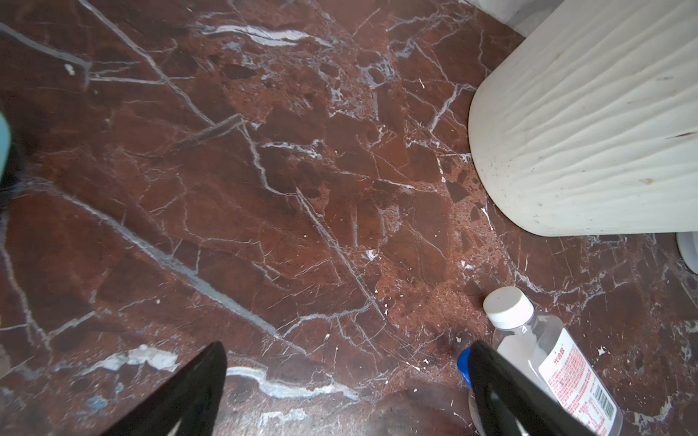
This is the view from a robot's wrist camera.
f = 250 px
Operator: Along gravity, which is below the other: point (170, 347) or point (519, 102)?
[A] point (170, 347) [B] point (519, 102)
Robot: [A] point (170, 347)
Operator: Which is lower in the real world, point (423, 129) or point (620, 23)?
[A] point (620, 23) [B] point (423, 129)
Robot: [B] point (423, 129)
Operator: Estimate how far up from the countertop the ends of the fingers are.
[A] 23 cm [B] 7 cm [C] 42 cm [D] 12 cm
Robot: [D] 12 cm
